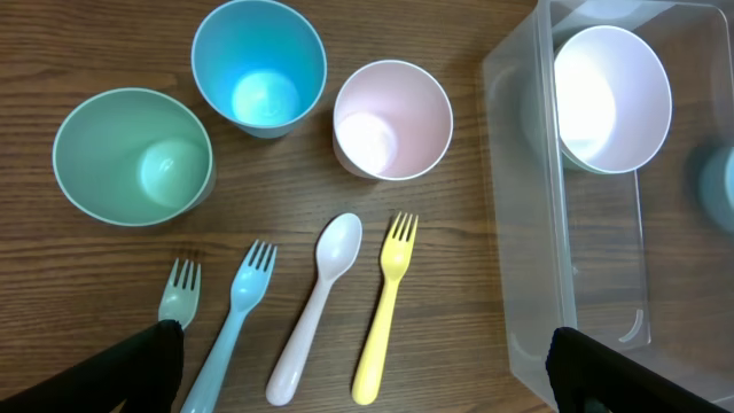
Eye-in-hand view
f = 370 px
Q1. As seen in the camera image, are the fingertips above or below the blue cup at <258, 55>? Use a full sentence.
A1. In the camera image, the fingertips are below the blue cup at <258, 55>.

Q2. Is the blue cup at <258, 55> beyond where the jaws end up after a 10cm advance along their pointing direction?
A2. Yep

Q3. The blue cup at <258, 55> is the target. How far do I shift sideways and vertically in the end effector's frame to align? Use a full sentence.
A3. To center the blue cup at <258, 55> on the tool axis, the gripper moves 8.0cm left and 5.3cm up.

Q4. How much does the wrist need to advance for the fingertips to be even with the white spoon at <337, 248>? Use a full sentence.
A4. To be level with the white spoon at <337, 248>, the gripper must still advance 18.2cm.

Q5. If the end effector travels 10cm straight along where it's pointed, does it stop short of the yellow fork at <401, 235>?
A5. Yep

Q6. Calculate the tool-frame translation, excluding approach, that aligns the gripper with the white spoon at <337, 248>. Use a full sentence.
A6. The alignment correction needed for the white spoon at <337, 248> in the gripper frame is 2.4cm left and 8.8cm down.

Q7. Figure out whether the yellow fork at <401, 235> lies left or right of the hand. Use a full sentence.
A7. Relative to the end effector, the yellow fork at <401, 235> falls on the right.

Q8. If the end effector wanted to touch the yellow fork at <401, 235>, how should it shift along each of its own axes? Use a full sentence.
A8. In gripper coordinates, the offset from the fingertips to the yellow fork at <401, 235> is 2.9cm right, 8.9cm down and 20.4cm forward.

